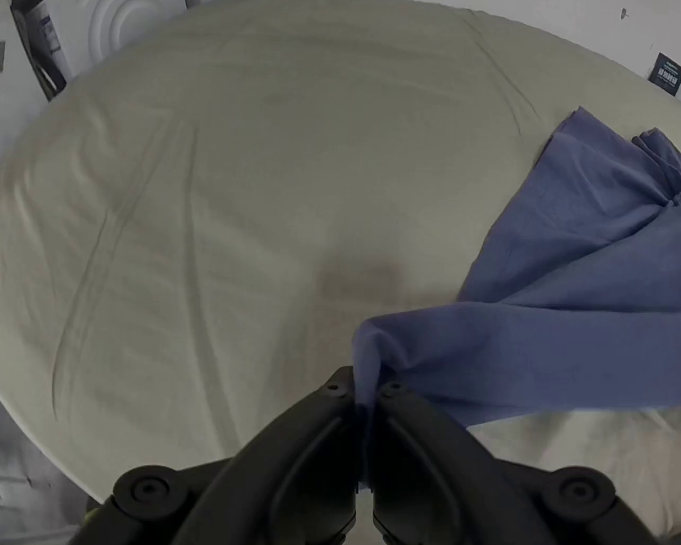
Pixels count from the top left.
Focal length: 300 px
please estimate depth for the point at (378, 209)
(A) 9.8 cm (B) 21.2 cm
(B)
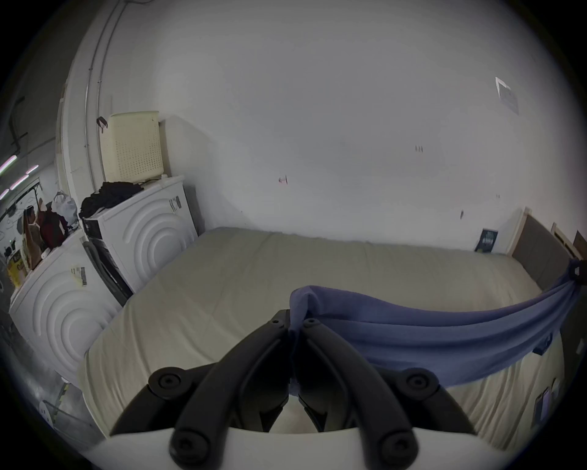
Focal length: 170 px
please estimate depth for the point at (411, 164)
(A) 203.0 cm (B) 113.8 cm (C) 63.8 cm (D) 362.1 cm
(C)
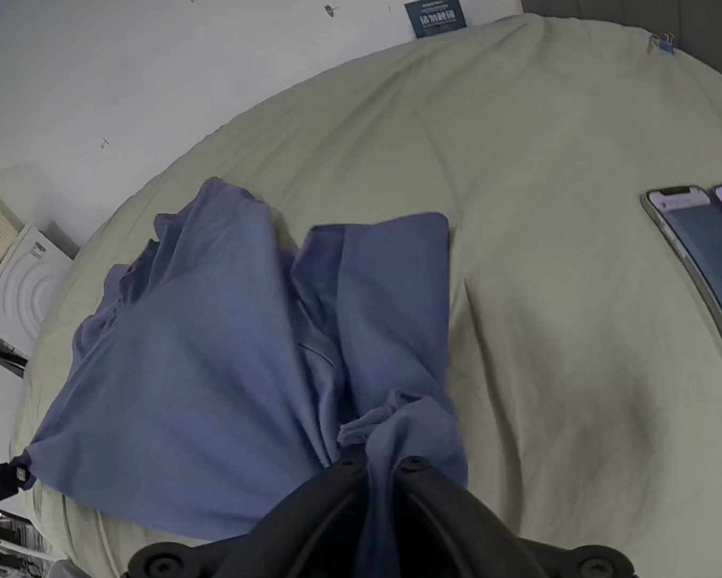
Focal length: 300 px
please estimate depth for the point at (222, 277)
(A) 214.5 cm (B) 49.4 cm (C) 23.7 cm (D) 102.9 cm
(C)
